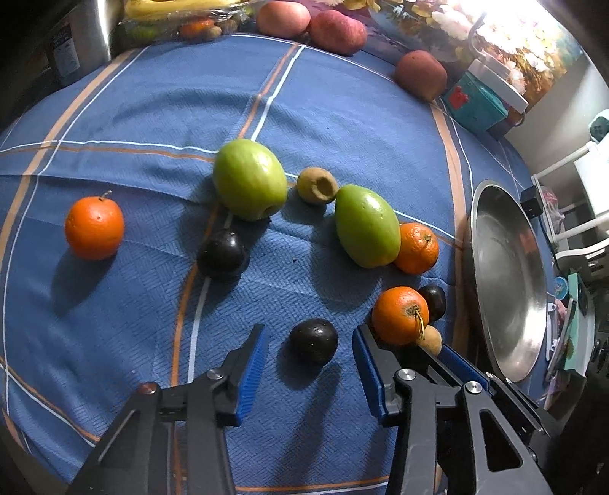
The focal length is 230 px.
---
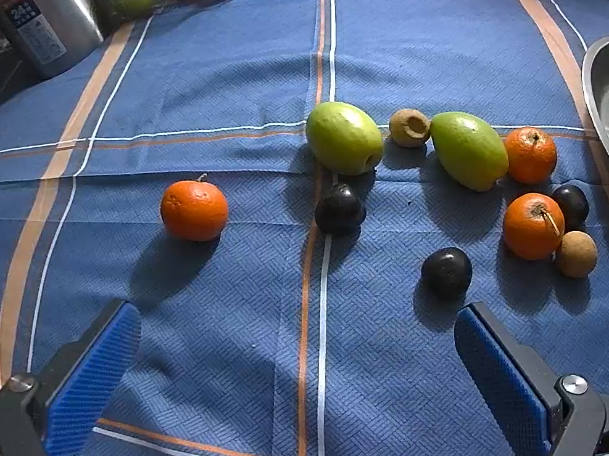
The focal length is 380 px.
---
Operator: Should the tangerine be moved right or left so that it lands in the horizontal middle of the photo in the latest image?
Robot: left
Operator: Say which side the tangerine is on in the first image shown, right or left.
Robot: right
